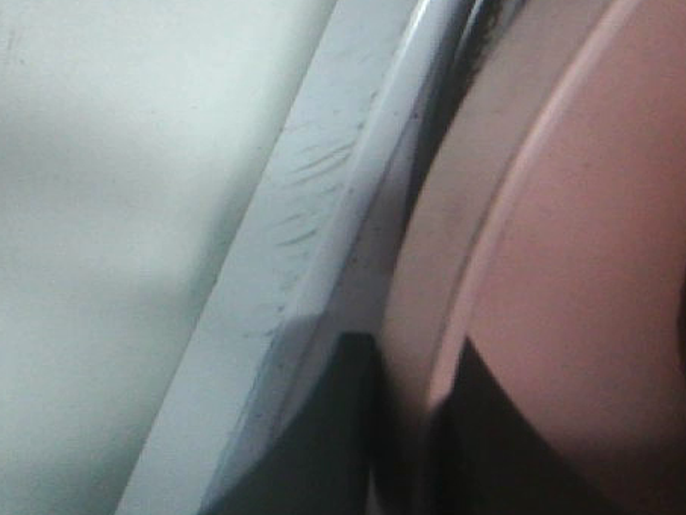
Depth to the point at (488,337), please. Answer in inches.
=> About 4.8 inches
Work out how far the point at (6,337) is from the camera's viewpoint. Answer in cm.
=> About 16.5 centimeters
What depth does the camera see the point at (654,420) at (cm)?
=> About 14.7 centimeters
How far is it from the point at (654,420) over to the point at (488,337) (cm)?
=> About 4.9 centimeters
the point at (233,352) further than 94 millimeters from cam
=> Yes
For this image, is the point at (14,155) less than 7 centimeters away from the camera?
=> No
